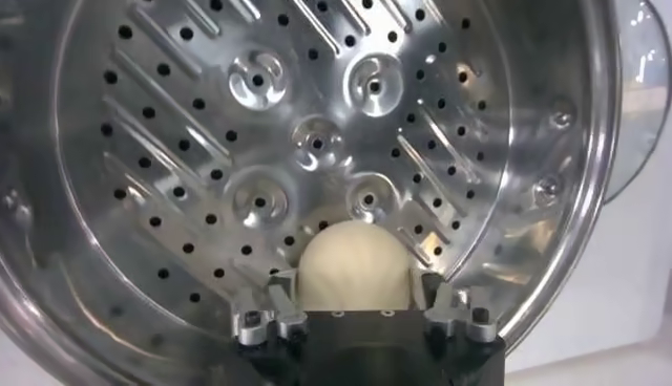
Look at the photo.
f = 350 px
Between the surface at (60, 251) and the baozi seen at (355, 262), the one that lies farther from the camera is the baozi seen at (355, 262).
